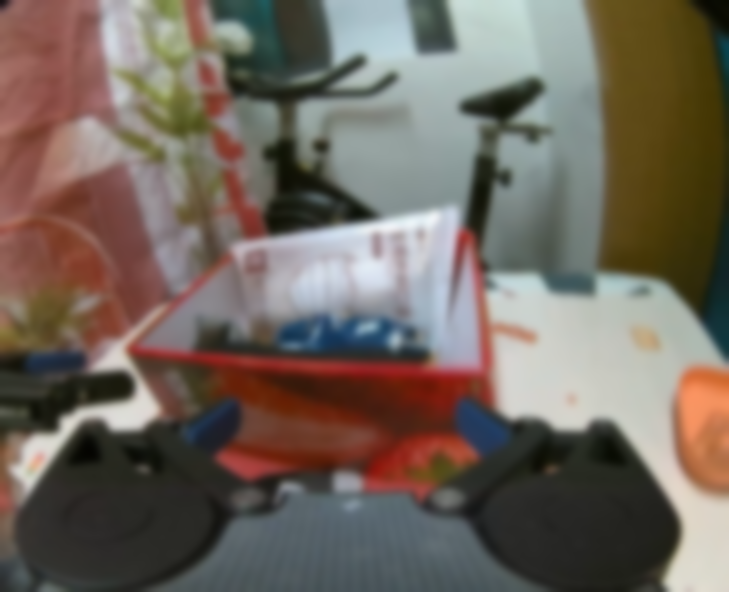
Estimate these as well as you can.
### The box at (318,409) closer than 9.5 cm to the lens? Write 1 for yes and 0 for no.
0

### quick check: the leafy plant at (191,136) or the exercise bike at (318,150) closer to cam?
The leafy plant.

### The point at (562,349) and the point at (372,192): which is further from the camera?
The point at (372,192).

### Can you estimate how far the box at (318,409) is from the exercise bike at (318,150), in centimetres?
~85.7 cm.

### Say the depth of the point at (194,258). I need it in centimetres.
~72.2 cm.

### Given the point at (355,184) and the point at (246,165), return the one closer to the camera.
The point at (246,165).

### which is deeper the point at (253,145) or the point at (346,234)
The point at (253,145).

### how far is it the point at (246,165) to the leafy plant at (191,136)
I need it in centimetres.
~21.7 cm.

